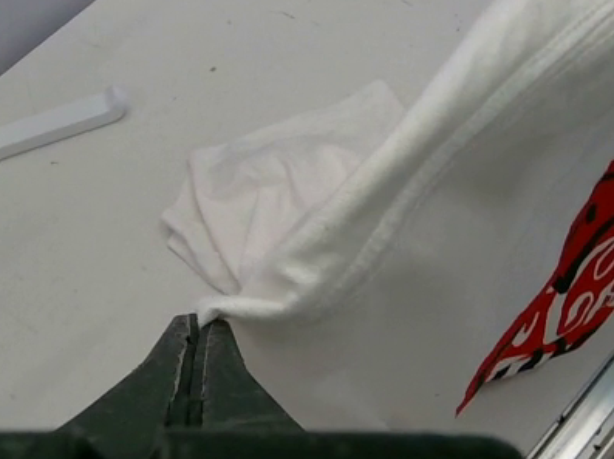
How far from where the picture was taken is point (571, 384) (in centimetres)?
49.0

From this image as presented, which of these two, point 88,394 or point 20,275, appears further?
point 20,275

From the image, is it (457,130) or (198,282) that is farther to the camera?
(198,282)

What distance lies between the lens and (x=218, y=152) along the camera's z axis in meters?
0.629

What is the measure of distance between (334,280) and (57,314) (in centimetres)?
47.6

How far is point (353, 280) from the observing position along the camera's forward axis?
150 mm

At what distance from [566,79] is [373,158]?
0.157 ft

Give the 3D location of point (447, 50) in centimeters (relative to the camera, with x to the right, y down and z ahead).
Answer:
(14.5, -18.7, 67.1)

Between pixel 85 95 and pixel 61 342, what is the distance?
0.997 feet

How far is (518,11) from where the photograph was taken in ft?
0.469

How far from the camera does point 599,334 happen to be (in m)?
0.507

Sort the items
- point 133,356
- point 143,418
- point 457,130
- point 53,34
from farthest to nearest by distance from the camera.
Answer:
point 53,34 > point 133,356 > point 457,130 > point 143,418

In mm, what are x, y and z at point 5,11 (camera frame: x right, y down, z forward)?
(-355, -258, 687)

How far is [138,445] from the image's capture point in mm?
72

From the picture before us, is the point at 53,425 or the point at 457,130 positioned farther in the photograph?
the point at 53,425

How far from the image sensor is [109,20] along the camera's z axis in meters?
0.746

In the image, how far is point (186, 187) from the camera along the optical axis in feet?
2.005

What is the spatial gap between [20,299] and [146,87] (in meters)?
0.278

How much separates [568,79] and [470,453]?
13.3cm

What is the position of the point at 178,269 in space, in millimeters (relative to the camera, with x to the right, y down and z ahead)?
(-122, 38, 565)

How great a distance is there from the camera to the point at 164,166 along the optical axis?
2.057 ft

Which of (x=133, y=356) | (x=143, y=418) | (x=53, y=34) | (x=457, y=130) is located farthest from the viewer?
(x=53, y=34)

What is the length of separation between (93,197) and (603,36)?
549 millimetres
